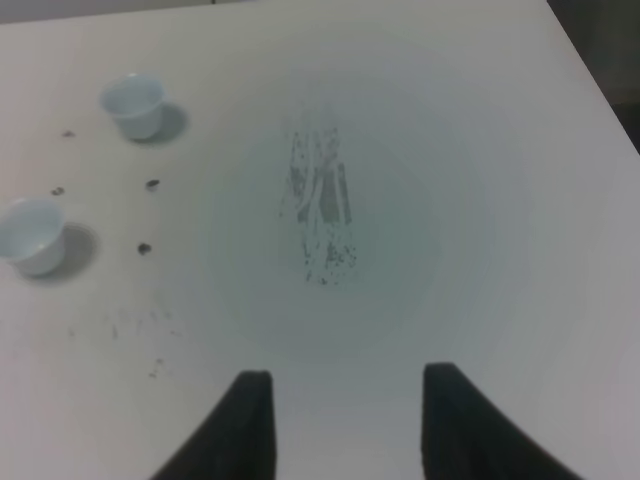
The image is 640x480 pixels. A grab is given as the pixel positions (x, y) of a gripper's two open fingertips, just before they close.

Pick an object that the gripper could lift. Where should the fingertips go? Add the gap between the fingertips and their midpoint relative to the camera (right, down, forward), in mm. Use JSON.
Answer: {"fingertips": [[95, 133], [183, 110]], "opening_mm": 76, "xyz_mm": [-154, -106, 526]}

